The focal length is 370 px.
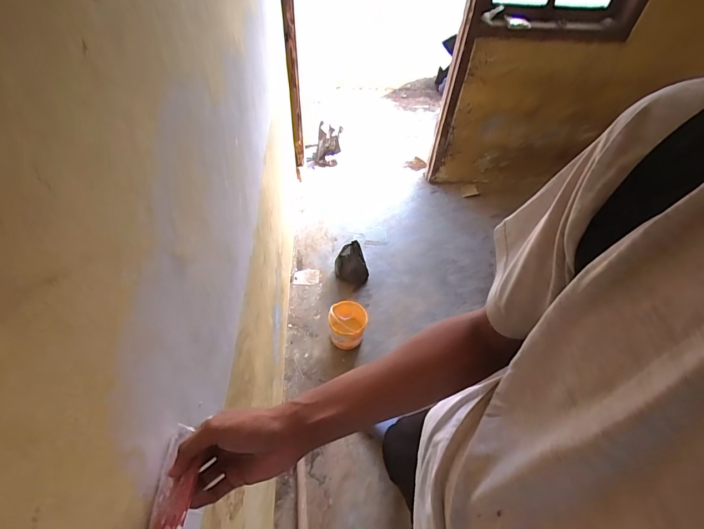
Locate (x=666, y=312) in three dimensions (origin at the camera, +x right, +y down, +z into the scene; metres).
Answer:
(0.167, 0.025, 0.198)

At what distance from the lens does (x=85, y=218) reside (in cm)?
28.1

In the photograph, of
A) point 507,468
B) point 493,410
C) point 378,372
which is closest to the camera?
point 507,468

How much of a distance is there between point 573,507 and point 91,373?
36.5 cm

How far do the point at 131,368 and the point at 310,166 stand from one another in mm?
2017

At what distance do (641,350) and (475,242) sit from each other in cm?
187.6

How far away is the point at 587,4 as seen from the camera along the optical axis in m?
2.014

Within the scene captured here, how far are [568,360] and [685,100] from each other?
0.172 m

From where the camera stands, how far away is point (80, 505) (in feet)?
0.911

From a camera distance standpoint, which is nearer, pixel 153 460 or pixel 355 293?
pixel 153 460

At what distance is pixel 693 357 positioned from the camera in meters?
0.180

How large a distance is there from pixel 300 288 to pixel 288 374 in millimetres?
415

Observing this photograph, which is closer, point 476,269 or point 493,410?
point 493,410

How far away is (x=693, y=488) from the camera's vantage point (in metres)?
0.182

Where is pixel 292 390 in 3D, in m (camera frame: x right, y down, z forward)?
(-0.231, 0.492, 1.458)

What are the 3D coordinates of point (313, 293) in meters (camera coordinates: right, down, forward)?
(-0.182, 0.138, 1.762)

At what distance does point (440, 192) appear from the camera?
2.243 meters

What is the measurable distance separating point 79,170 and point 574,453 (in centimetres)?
39.4

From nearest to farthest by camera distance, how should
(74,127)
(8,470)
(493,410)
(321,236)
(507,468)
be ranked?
(8,470)
(74,127)
(507,468)
(493,410)
(321,236)

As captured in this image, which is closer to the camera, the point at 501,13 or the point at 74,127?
the point at 74,127

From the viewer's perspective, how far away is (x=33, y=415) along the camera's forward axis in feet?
0.762

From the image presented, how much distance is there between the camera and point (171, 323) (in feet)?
1.457

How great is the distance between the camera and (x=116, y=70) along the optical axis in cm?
31.8
